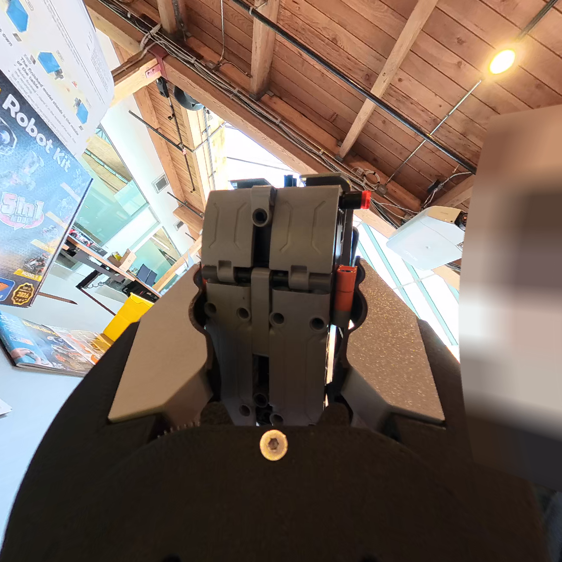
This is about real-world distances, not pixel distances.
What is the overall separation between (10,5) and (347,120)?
2969mm

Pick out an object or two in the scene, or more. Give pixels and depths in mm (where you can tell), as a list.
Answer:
- timber ceiling (334, 76)
- red-orange connector (345, 291): 100 mm
- model (267, 273): 97 mm

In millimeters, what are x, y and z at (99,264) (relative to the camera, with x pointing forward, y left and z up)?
(2622, 2016, 184)

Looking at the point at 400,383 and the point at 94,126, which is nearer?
the point at 400,383

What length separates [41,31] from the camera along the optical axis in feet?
1.04

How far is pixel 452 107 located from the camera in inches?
79.66

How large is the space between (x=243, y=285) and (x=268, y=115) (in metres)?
3.22

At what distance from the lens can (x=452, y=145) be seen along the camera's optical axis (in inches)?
88.31

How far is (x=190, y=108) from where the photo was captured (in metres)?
3.16

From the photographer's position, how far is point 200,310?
4.06 inches

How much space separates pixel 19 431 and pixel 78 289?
717 millimetres

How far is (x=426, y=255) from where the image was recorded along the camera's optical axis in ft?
7.72

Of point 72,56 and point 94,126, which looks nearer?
point 72,56

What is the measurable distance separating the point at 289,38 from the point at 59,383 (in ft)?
8.66

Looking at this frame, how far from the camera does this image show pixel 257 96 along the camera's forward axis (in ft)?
9.10

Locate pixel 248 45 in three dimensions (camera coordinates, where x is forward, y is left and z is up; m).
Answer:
(2.618, 0.359, 2.617)

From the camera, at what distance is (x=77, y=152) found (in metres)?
0.43
